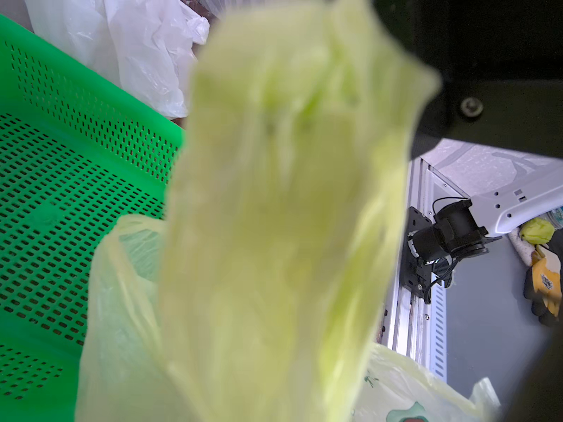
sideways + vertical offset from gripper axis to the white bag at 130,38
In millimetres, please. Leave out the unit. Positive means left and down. 172, -128
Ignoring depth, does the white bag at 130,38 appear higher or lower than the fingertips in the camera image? higher
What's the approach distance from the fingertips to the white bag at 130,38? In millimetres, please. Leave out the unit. 250
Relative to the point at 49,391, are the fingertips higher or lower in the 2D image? higher
